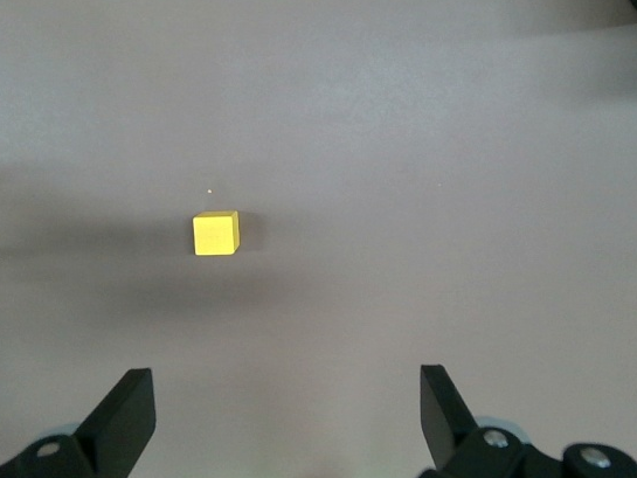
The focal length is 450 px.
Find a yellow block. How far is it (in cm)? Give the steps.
Location: (214, 228)
Opposite edges: (215, 211), (217, 253)
Apparent span = √((217 - 215)² + (253 - 211)²) = 42 px
Physical span ≈ 5.3 cm
Depth = focal length · physical span / apparent span = 450 · 5.3 / 42 = 56.8 cm
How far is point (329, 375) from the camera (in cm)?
65.4
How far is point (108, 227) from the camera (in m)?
0.619
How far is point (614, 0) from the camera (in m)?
0.579
